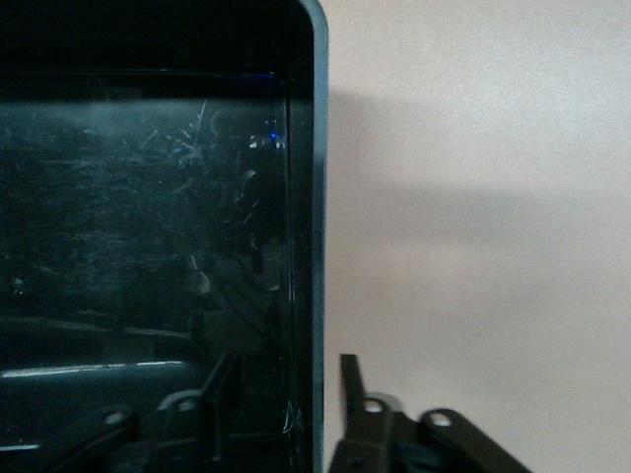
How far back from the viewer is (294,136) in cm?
18.5

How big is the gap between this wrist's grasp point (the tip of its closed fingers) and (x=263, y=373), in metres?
0.081

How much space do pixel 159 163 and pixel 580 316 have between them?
272mm

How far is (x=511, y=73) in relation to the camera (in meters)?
0.201

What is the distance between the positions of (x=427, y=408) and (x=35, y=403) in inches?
9.71

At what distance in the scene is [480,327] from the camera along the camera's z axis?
0.241 m

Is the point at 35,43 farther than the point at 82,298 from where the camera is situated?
No

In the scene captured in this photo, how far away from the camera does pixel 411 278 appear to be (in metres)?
0.229

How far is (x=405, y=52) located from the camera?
0.195 m

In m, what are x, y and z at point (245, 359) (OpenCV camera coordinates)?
(-0.044, 0.074, 0.233)

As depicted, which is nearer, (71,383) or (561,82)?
(561,82)

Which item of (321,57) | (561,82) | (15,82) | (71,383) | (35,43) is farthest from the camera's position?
(71,383)

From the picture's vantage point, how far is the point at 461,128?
207 millimetres

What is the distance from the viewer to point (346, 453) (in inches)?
3.52

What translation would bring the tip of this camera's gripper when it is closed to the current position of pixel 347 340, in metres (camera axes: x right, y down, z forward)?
(0.029, 0.004, 0.073)

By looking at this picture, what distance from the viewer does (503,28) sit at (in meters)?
0.195

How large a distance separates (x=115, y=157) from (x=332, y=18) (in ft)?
0.431

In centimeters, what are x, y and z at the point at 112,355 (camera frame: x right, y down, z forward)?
(-12.2, 7.0, 22.6)

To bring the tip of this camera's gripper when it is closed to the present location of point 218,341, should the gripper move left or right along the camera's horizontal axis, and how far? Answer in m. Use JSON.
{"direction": "left", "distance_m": 0.049}

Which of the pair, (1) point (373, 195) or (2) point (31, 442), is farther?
(2) point (31, 442)

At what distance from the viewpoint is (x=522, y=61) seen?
0.657 ft

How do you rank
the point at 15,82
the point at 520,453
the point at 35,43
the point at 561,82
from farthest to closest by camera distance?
the point at 520,453 > the point at 561,82 > the point at 15,82 > the point at 35,43

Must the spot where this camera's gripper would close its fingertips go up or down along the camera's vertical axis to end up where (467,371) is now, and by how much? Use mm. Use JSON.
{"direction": "down", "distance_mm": 28}

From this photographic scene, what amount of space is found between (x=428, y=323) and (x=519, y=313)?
0.194ft

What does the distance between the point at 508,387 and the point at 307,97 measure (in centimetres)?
23.7

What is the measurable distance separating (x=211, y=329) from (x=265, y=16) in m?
0.170

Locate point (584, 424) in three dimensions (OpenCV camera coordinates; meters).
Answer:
(0.189, 0.132, 0.268)
